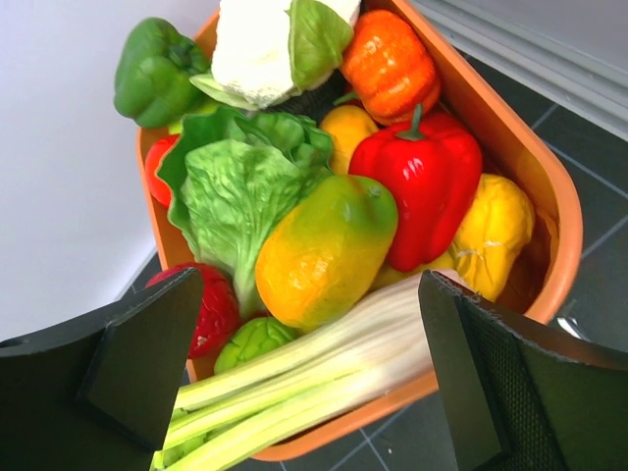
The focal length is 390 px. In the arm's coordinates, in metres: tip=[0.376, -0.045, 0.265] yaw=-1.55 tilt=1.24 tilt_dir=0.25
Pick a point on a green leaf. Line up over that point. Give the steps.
Green leaf: pixel (319, 38)
Where the gripper would land: (399, 305)
Error right in the image ≈ -0.012 m
Error up in the image ≈ 0.144 m
Image right, in the arm's axes = (cos(yaw), sin(yaw)) = (cos(-1.55), sin(-1.55)) = (0.021, -1.000)
Image up, in the arm's axes = (-sin(yaw), cos(yaw)) = (1.000, 0.021)
Move = error right · image right + error up · image up = -0.012 · (0.021, -1.000) + 0.144 · (1.000, 0.021) = (0.144, 0.015) m
Goal = tip + move = (0.376, -0.045) + (0.144, 0.015) = (0.520, -0.030) m
Distance to move = √(0.144² + 0.015²) = 0.145 m
Lined up before the move (within 0.02 m)? 0.145 ≥ 0.02, so no
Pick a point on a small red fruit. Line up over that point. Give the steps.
Small red fruit: pixel (219, 316)
Where the gripper would land: (399, 305)
Error right in the image ≈ -0.114 m
Error up in the image ≈ -0.004 m
Image right, in the arm's axes = (cos(yaw), sin(yaw)) = (cos(-1.55), sin(-1.55)) = (0.021, -1.000)
Image up, in the arm's axes = (-sin(yaw), cos(yaw)) = (1.000, 0.021)
Move = error right · image right + error up · image up = -0.114 · (0.021, -1.000) + (-0.004) · (1.000, 0.021) = (-0.006, 0.114) m
Goal = tip + move = (0.376, -0.045) + (-0.006, 0.114) = (0.370, 0.069) m
Distance to move = √((-0.006)² + 0.114²) = 0.114 m
Lined up before the move (within 0.02 m)? 0.114 ≥ 0.02, so no
